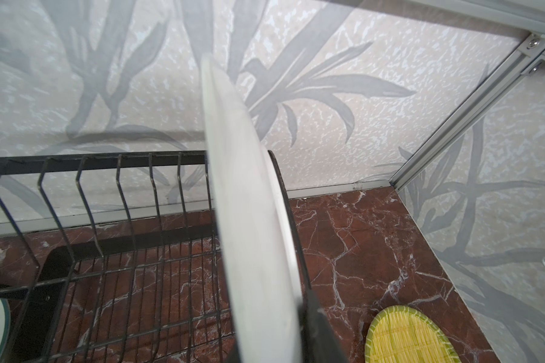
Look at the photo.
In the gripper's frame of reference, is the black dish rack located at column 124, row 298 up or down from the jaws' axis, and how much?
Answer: 209 mm down
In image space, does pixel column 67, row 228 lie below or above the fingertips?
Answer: above
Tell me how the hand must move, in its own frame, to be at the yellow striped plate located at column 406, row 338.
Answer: 218 mm right, 306 mm down, 149 mm forward
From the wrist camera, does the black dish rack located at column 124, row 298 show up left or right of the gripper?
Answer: left
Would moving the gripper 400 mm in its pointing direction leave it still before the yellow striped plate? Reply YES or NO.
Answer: NO
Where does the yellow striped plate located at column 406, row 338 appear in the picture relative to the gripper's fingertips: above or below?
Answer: below
